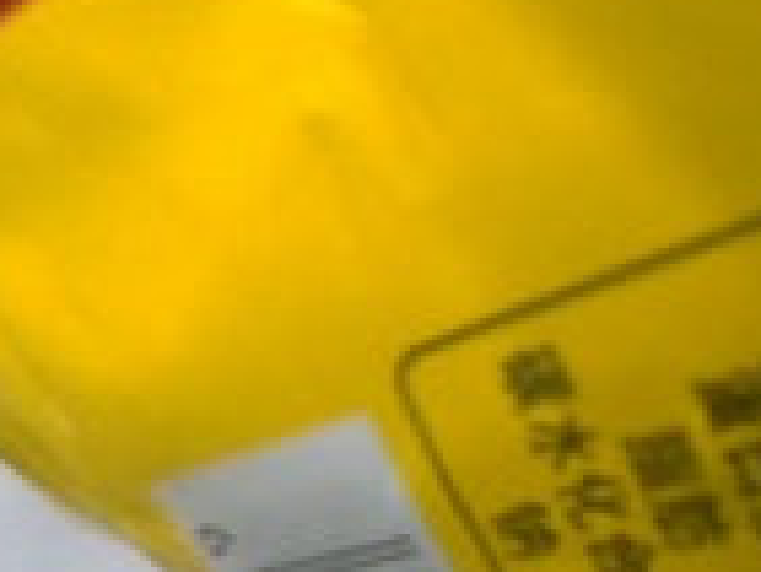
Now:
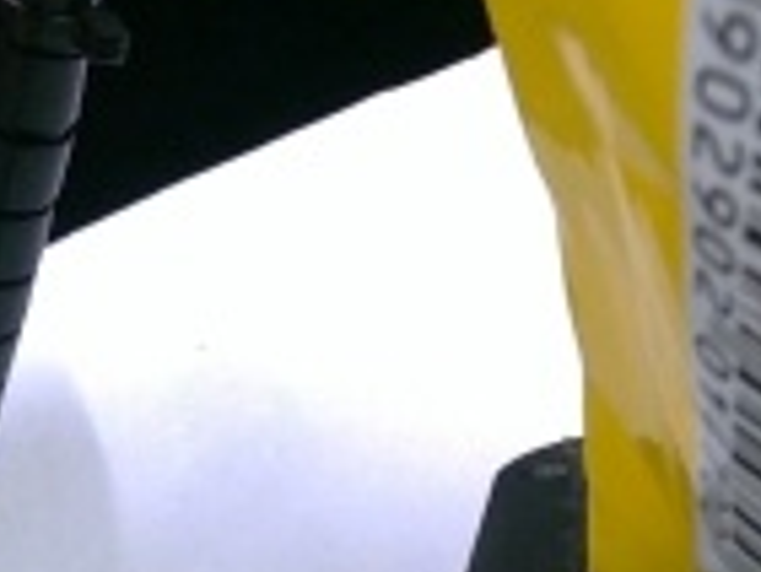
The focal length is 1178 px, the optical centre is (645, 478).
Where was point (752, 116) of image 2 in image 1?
moved
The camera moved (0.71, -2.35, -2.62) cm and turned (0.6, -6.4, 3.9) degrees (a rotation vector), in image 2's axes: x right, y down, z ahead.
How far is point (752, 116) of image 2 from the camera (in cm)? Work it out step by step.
Match in image 1: it moved, so can't triangulate
Depth: about 5.4 cm
